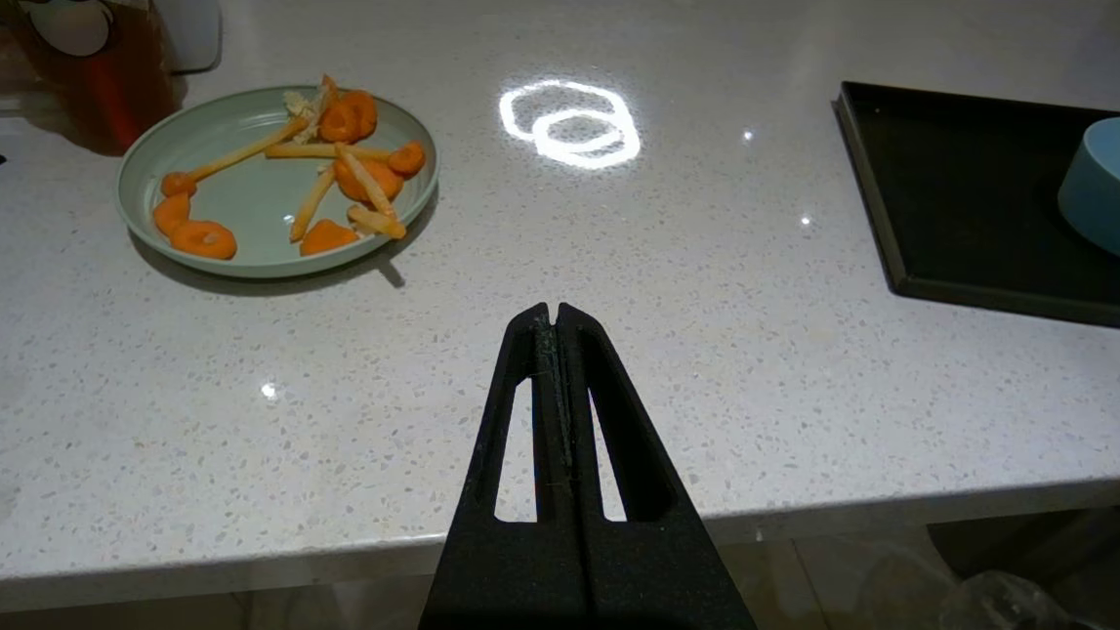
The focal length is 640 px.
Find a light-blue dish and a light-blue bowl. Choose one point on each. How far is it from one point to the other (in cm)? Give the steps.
Light-blue dish: at (248, 197), depth ≈ 41.6 cm
Light-blue bowl: at (1090, 195), depth ≈ 40.6 cm
Gap in the image plane ≈ 54.1 cm
Depth gap = 41.6 - 40.6 = 1.0 cm
Distance = √(gap in the image plane² + depth gap²) = √(54.1² + 1.0²) = 54.1 cm
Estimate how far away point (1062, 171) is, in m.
0.476
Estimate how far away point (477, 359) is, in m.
0.340
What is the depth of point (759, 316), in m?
0.369
